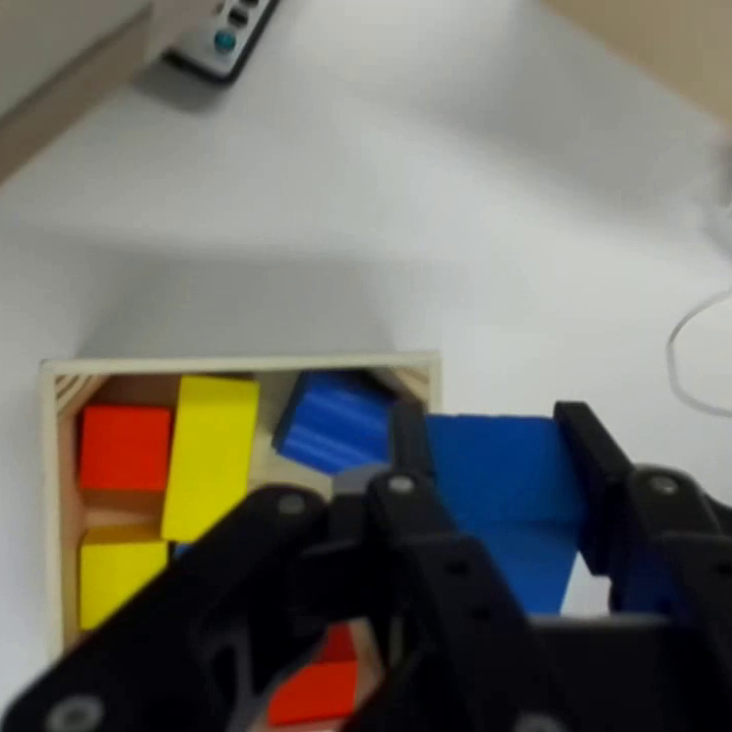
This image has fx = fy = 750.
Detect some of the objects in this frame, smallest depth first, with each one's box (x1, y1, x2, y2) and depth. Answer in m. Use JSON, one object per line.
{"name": "wooden box", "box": [40, 353, 440, 659], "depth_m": 0.242}
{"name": "yellow block", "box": [79, 526, 168, 630], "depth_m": 0.269}
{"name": "yellow block", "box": [162, 376, 258, 543], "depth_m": 0.271}
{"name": "red block", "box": [80, 405, 172, 491], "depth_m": 0.274}
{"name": "remote control", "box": [167, 0, 278, 84], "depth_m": 0.275}

